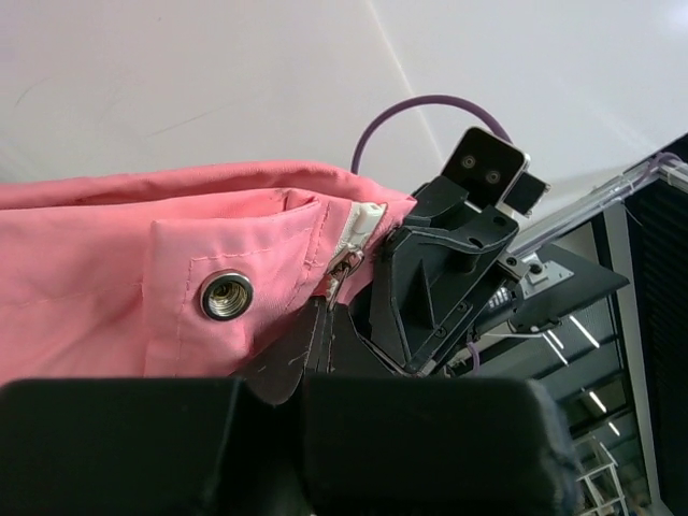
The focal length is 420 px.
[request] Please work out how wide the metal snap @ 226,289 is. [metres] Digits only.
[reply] 0.013
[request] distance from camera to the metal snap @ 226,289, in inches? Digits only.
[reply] 4.3
